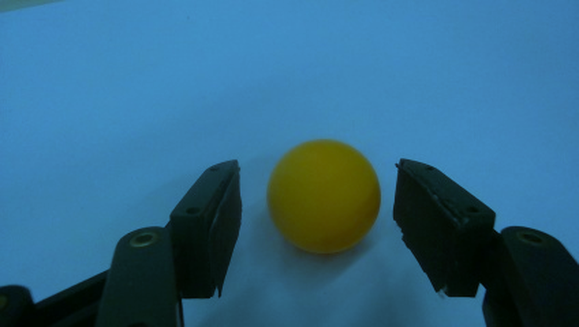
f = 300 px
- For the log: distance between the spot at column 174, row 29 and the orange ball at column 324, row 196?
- It's about 15.4 centimeters.
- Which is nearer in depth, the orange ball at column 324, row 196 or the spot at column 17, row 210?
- Closer: the orange ball at column 324, row 196
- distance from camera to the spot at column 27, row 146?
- That's 13.1 centimeters.
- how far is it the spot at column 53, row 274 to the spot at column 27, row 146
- Around 6.3 centimeters.
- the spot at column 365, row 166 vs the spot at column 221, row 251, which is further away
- It would be the spot at column 365, row 166.
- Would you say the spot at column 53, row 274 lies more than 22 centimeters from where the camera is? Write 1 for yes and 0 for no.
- 0
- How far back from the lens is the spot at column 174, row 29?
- I'd estimate 18.3 centimeters.
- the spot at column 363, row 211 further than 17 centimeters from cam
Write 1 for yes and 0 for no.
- 0
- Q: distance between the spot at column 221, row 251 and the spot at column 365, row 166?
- I get 5.3 centimeters.
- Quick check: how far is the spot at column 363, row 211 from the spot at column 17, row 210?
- ~13.3 centimeters
